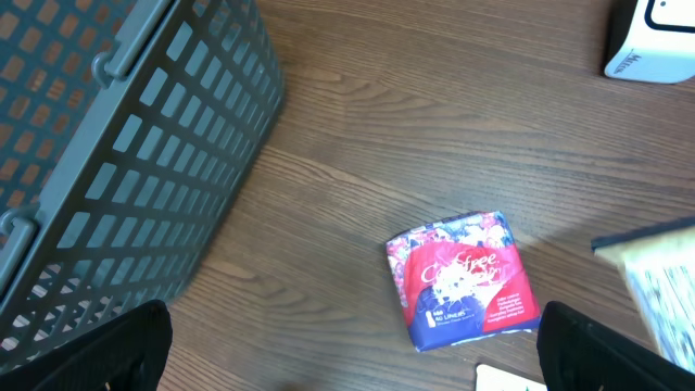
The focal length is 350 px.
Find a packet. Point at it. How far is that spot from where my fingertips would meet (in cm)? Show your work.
Where the fingertips would meet: at (345, 321), depth ≈ 9.5 cm
Packet: at (469, 302), depth ≈ 34.8 cm
Forward = object depth - fingertip depth = 34.8 - 9.5 = 25.3 cm
Right of the fingertips ≈ 12.1 cm
Down from the fingertips ≈ 7.1 cm
Total distance = √(forward² + right² + down²) = √(25.3² + 12.1² + 7.1²) = 28.9 cm
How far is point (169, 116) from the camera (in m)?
0.267
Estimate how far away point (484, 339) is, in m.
0.395
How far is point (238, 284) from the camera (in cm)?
45.0
